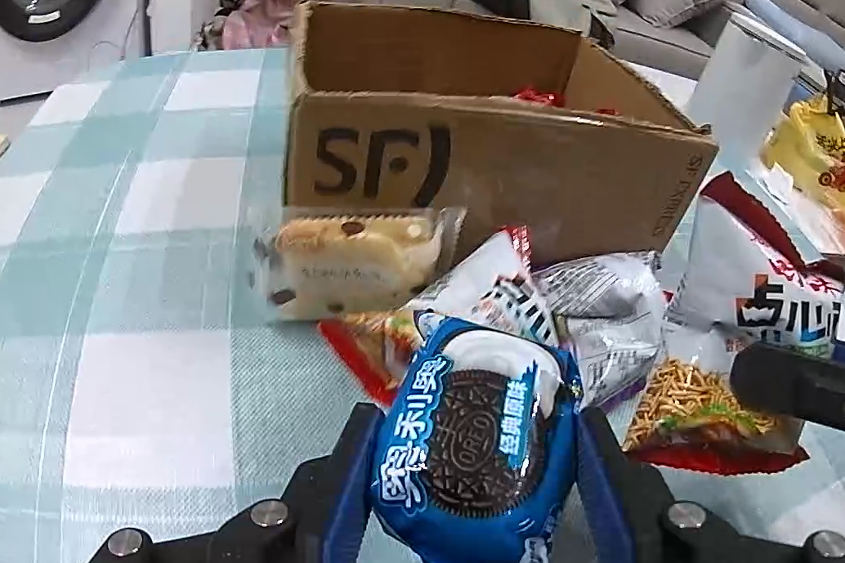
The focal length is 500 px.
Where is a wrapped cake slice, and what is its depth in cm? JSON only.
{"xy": [346, 265], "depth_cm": 19.2}
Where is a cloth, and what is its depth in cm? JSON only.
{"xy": [82, 347], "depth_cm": 18.6}
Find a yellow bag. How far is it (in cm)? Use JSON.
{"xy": [819, 152], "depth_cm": 73.8}
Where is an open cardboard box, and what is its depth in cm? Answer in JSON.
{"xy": [492, 158], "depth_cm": 19.6}
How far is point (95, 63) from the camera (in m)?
1.077
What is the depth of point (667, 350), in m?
0.164
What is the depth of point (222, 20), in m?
1.376
